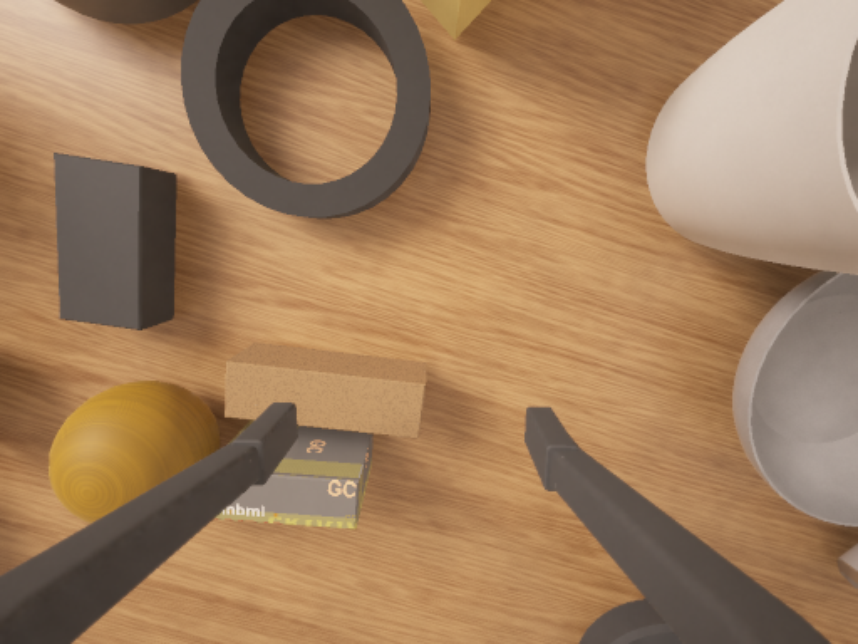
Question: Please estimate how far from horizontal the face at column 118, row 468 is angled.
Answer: 25 degrees

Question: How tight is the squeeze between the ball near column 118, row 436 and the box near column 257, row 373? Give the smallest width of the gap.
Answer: 1.2 cm

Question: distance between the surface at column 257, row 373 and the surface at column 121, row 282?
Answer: 7.3 cm

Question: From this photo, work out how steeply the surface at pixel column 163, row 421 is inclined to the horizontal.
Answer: 66 degrees

